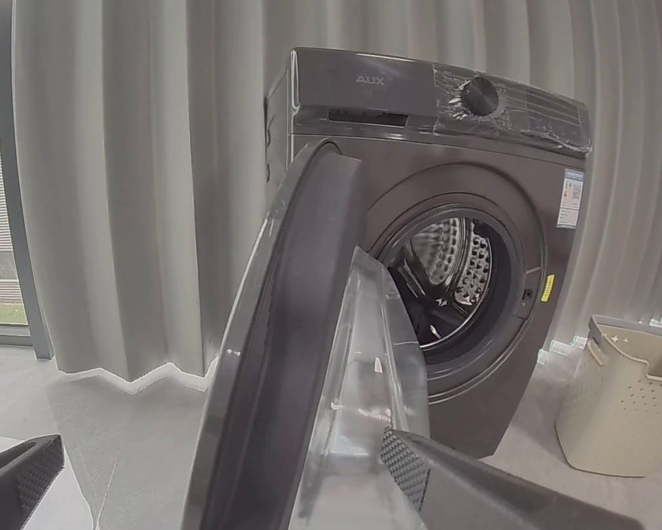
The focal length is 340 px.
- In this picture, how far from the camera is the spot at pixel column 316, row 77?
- 44.0 centimetres
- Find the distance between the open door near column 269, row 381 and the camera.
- 14.3 centimetres
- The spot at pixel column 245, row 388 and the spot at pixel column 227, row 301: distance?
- 87.6 centimetres
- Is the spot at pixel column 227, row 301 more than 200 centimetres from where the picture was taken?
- Nope
